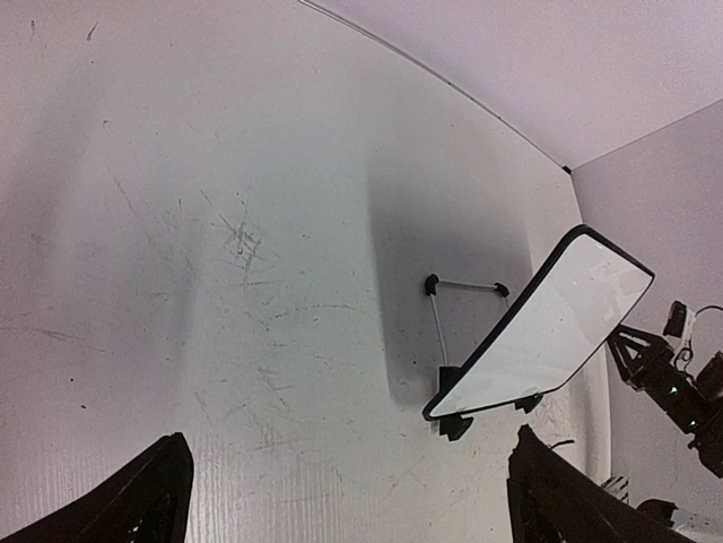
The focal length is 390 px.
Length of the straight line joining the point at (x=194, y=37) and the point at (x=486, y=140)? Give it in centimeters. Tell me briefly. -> About 47.2 cm apart.
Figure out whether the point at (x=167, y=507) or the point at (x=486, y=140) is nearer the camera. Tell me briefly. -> Pretty sure it's the point at (x=167, y=507).
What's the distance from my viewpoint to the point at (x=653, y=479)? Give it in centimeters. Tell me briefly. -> It's roughly 53.7 cm from the lens.
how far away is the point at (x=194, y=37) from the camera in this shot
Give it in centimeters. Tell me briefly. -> That's 32.5 cm.
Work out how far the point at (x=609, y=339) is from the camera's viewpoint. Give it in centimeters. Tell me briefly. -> Roughly 48.8 cm.
